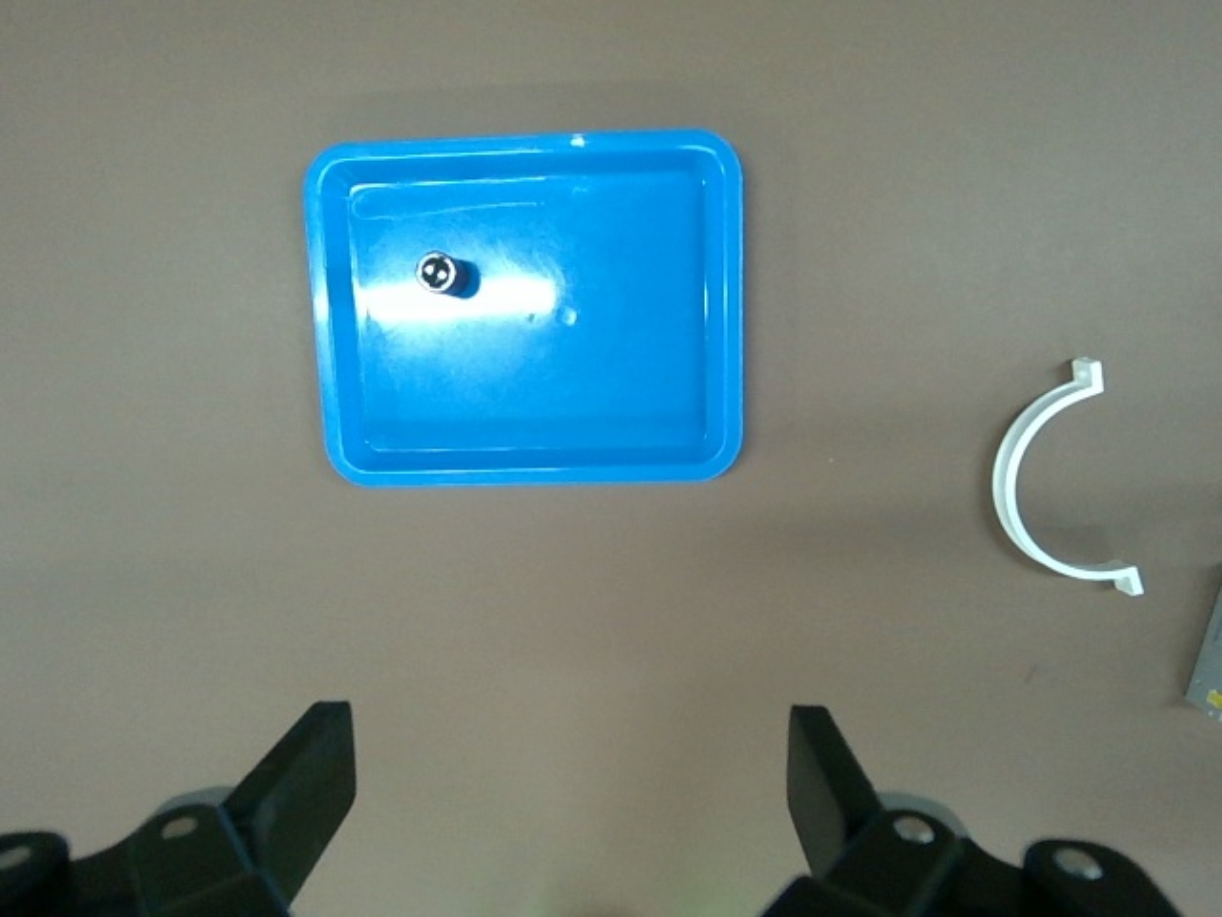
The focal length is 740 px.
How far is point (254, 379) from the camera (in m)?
0.613
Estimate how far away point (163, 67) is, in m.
0.575
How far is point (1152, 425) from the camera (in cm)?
59.7
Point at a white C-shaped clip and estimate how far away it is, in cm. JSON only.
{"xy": [1089, 371], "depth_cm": 56.9}
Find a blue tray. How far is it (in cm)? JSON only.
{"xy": [579, 358], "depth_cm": 60.2}
